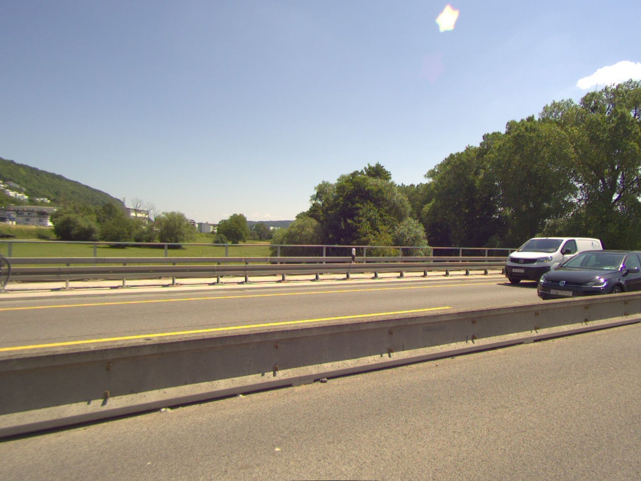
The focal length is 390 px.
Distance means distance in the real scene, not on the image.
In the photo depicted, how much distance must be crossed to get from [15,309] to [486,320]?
8.71 m

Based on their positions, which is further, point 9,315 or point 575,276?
point 575,276

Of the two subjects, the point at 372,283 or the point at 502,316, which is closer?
the point at 502,316

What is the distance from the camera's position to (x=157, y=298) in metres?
9.53

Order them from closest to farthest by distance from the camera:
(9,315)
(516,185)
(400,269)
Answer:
(9,315)
(400,269)
(516,185)

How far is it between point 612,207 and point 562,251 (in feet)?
155

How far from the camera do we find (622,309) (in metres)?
7.49

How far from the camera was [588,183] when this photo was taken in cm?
4782

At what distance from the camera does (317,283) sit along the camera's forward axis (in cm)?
1307

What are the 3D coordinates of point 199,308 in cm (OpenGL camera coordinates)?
(-251, -136, -834)

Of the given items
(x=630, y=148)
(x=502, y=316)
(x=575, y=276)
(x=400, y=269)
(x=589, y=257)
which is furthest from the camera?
(x=630, y=148)

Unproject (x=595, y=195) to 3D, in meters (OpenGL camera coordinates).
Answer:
(34.96, 5.53, -48.76)

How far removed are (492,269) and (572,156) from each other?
40.2 m

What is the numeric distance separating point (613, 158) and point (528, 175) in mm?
21359

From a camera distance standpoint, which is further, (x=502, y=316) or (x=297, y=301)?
(x=297, y=301)

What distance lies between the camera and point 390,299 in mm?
9934

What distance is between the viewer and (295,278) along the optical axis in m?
13.7

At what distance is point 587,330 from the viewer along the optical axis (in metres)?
6.64

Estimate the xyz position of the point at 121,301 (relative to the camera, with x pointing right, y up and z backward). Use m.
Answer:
(-4.44, -1.31, -9.00)

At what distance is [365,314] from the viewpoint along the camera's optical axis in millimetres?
7942

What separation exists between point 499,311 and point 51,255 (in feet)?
35.5

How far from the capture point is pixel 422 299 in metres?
10.0

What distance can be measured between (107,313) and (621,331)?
9.41 m
